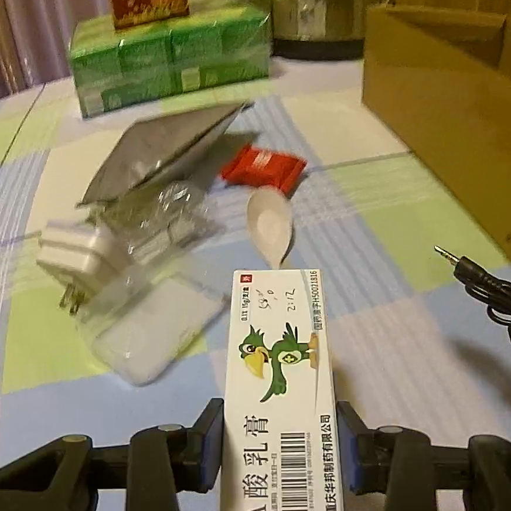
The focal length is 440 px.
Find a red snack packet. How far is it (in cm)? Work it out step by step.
Location: (256, 167)
Edge pixels: (231, 162), (298, 178)
Apparent span = √((298 - 231)² + (178 - 162)²) = 69 px
Physical span ≈ 6.0 cm
Distance = focal length × physical span / apparent span = 440 × 6.0 / 69 = 38.3 cm
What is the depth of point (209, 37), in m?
0.462
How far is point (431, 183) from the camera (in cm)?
37.0
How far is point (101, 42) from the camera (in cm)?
43.4
